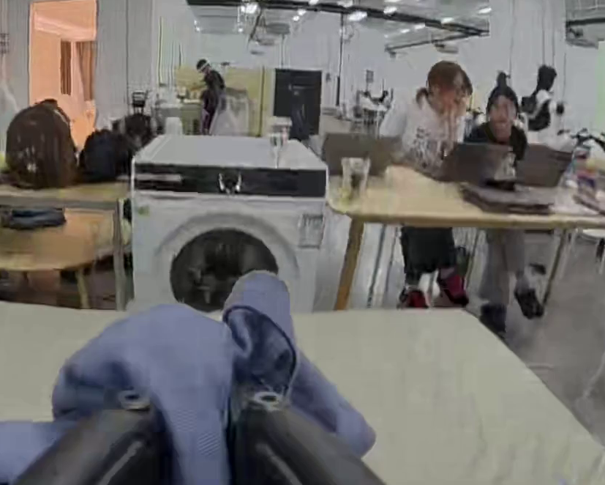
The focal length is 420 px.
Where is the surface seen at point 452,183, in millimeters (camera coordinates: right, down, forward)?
(643, -232, 1706)

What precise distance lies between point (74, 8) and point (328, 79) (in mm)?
4662

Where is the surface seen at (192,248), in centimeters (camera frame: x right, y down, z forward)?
(-33.9, 2.2, 126.2)

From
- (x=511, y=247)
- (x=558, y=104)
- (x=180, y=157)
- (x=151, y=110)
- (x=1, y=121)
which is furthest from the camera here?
(x=558, y=104)

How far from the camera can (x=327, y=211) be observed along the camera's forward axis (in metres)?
1.260

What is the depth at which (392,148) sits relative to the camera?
157.5 cm

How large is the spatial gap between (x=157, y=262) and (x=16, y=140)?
0.613m

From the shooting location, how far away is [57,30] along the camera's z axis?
477.1 centimetres

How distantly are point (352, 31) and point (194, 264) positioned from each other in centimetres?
726.5

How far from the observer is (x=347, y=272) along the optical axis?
1395 millimetres

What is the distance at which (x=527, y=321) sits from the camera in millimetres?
2210

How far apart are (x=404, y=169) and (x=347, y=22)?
6.489m

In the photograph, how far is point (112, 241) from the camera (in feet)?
5.040

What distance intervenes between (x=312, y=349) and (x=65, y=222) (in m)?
1.425

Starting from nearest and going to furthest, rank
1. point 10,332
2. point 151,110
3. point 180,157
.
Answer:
point 10,332
point 180,157
point 151,110

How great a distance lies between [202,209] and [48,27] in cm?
574.4

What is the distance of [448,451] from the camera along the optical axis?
0.606 meters

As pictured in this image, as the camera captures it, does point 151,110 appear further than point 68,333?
Yes

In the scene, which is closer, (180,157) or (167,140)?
(180,157)

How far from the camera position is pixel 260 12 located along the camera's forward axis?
6.944 metres

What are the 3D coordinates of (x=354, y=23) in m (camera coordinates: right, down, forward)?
(1.155, -4.044, 7.161)

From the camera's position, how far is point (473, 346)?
90.9 centimetres

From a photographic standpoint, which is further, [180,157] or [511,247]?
[511,247]
